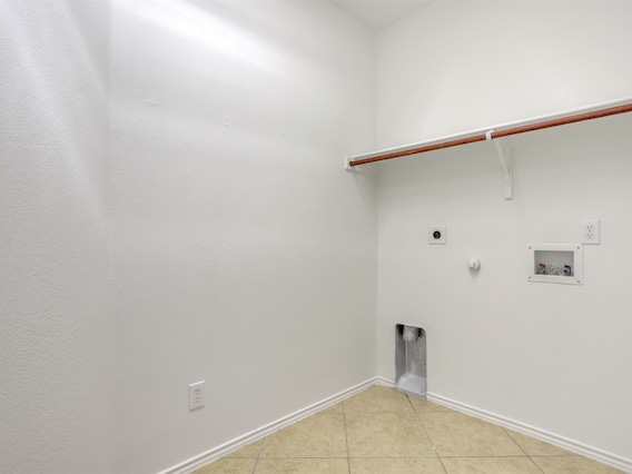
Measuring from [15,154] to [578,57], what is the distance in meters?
2.22

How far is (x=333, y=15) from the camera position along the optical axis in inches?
84.0

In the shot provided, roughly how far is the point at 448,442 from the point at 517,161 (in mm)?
1395

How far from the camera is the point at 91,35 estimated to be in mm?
1274

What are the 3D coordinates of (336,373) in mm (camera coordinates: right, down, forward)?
(123, 803, 2118)

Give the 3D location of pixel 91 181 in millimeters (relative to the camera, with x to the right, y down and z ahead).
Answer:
(-772, -190, 1273)

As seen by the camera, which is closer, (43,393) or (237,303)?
(43,393)

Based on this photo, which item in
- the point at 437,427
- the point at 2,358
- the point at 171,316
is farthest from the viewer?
the point at 437,427

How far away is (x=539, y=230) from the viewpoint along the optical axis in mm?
1689

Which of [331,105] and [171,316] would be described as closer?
[171,316]

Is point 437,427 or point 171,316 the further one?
point 437,427

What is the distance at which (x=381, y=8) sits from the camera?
2164 millimetres

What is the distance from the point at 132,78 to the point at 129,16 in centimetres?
23

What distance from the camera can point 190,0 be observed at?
1.52 meters

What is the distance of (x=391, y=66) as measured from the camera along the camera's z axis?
2.32 meters

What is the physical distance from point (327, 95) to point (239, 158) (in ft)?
2.44

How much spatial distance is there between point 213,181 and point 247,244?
32cm

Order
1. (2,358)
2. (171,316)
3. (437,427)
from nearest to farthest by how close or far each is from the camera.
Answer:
(2,358)
(171,316)
(437,427)

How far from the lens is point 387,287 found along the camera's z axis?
7.64 ft

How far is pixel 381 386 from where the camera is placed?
2.33 meters

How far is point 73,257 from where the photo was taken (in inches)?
48.6

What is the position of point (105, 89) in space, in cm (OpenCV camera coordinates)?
(-74, -52, 130)

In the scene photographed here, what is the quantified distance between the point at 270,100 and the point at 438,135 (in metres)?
0.99
